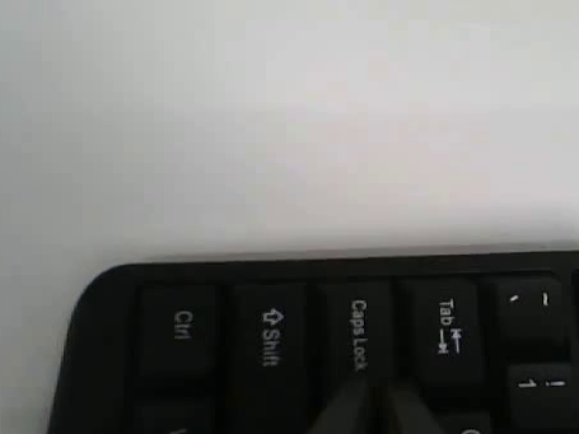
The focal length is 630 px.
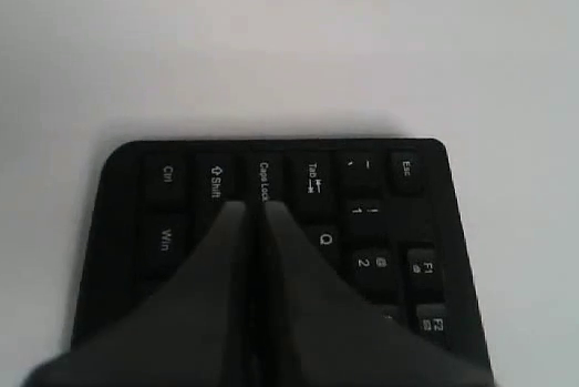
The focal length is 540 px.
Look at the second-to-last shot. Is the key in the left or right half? left
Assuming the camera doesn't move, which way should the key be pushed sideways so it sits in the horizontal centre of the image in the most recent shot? right
